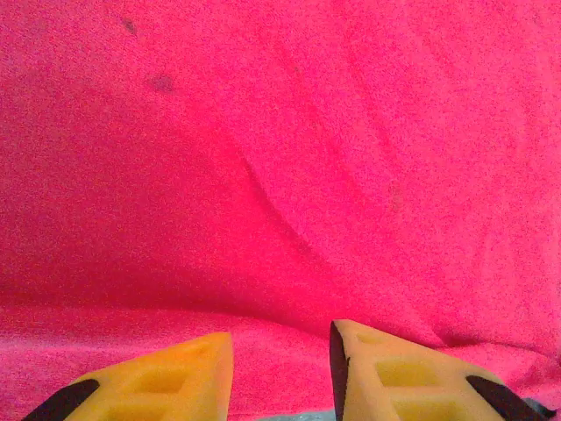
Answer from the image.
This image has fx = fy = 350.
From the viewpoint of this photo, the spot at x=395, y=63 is 0.150 m away.
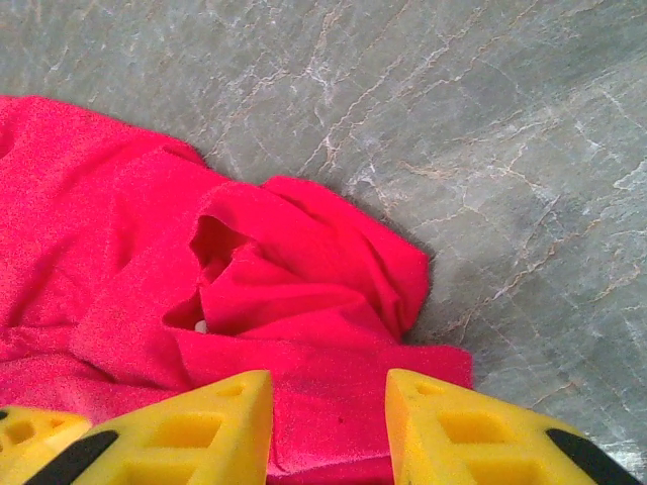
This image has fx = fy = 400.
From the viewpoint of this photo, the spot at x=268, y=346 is 0.185 m away.
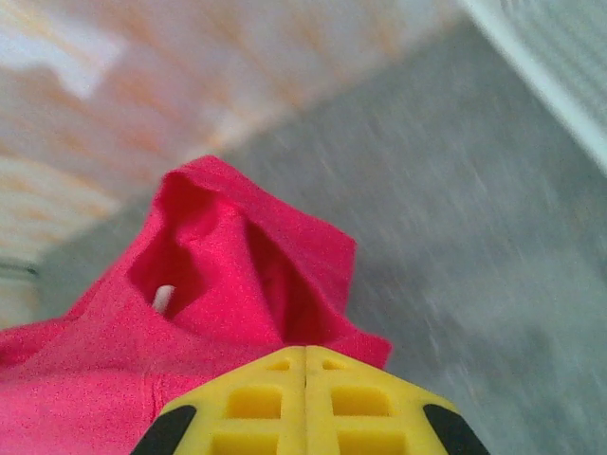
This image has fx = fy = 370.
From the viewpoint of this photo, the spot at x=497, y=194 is 0.357 m away.
